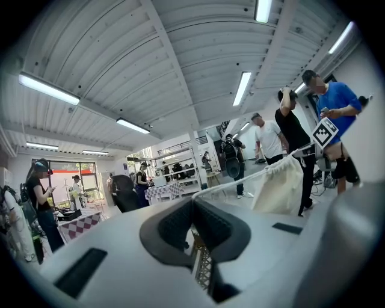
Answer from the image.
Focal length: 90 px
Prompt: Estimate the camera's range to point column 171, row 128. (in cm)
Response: About 371.9 cm from the camera.

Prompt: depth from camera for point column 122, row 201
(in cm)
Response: 68.9 cm.

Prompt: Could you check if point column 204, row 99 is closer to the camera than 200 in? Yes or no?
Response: yes

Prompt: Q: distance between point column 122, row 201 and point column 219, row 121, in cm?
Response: Somewhere around 408.9 cm.

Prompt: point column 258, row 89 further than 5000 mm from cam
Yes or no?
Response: no

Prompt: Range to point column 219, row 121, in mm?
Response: 3792 mm, roughly.

